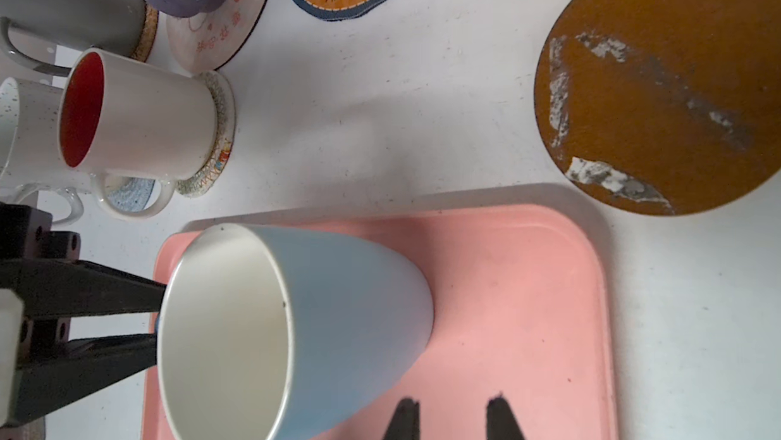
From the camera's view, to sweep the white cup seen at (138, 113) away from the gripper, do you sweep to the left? Yes
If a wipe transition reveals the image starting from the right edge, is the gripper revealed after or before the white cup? Before
